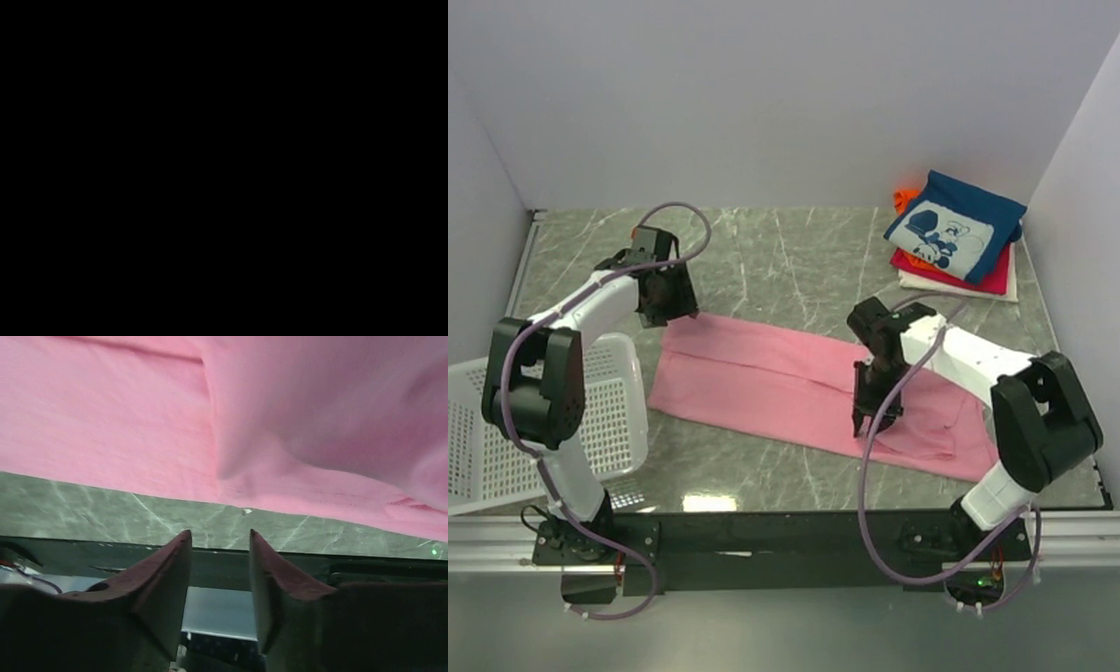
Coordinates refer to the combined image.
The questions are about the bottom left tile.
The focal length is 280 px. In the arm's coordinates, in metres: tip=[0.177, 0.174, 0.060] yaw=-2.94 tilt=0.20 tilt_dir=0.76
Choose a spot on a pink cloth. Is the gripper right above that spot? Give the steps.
Pink cloth: at (211, 414)
Where the gripper would land: (234, 467)
Gap right in the image ≈ -0.014 m
Gap up in the image ≈ 0.038 m
Image right, in the arm's axes = (cos(yaw), sin(yaw)) = (cos(-2.94), sin(-2.94)) = (-0.980, -0.200)
Image up, in the arm's axes = (-sin(yaw), cos(yaw)) = (0.200, -0.980)
Move = gap right × image right + gap up × image up = -0.014 × (-0.980, -0.200) + 0.038 × (0.200, -0.980) = (0.021, -0.034) m
New position = tip + move = (0.177, 0.174) + (0.021, -0.034) = (0.198, 0.140) m
Length of the move = √(0.021² + (-0.034)²) = 0.040 m
Lined up (within 0.02 m)? 0.040 ≥ 0.02, so no
